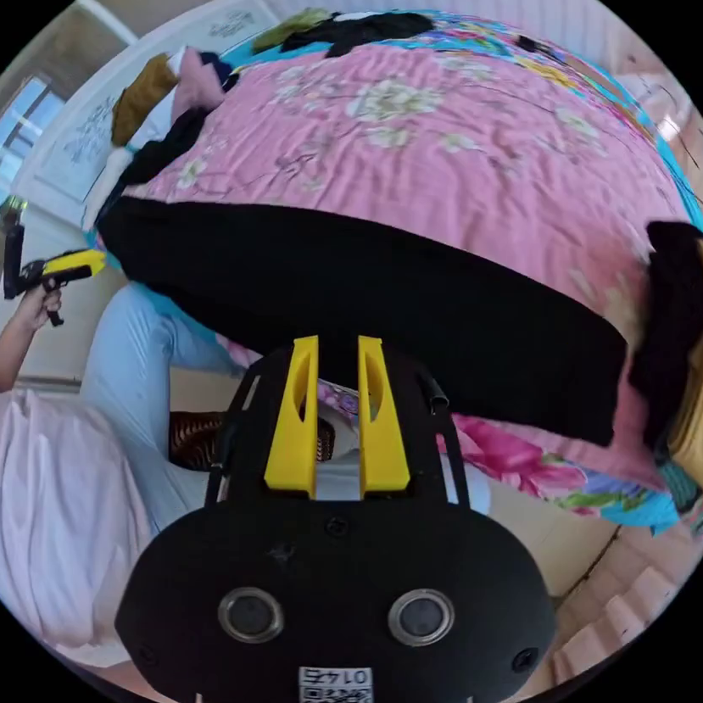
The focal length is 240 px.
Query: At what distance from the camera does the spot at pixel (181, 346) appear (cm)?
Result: 43.1 cm.
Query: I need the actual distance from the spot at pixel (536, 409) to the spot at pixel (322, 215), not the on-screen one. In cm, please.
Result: 27.6 cm.
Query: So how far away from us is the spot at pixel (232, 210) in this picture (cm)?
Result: 25.7 cm.
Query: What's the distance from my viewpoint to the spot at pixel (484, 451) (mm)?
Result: 193 mm.
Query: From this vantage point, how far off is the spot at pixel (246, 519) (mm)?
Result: 45 mm.
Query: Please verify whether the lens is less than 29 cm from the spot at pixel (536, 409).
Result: Yes.
